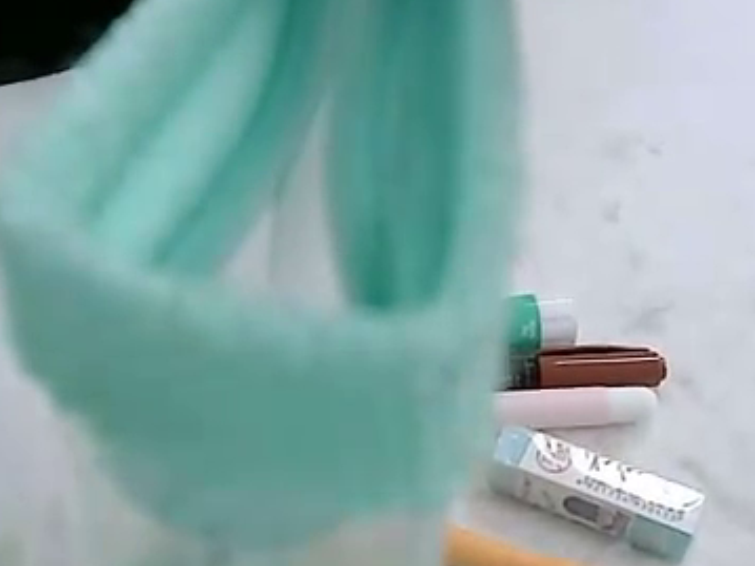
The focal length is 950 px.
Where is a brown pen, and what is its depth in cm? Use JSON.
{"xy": [592, 369], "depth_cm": 31.6}
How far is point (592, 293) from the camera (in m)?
0.349
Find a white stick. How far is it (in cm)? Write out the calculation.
Location: (575, 407)
Edge pixels: (495, 408), (657, 408)
Apparent span = 657 - 495 = 162 px
True span ≈ 5.2 cm
Depth = focal length * true span / apparent span = 950 * 5.2 / 162 = 30.5 cm
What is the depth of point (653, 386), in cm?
31.5
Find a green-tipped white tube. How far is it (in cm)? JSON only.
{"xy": [543, 320], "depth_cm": 32.6}
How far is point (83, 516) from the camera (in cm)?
29.7
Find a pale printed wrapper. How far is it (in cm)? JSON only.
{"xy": [596, 491], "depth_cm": 27.3}
